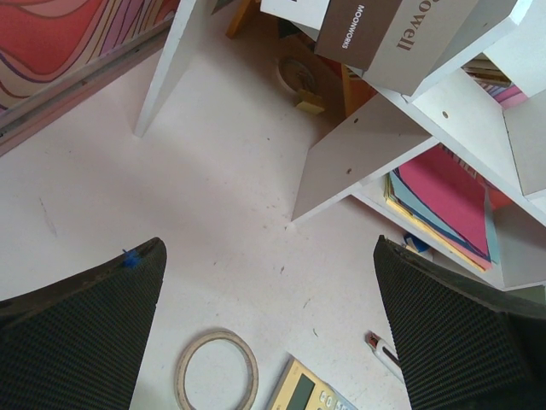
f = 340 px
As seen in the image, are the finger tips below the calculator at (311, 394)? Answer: No
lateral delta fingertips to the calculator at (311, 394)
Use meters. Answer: Right 0.047 m
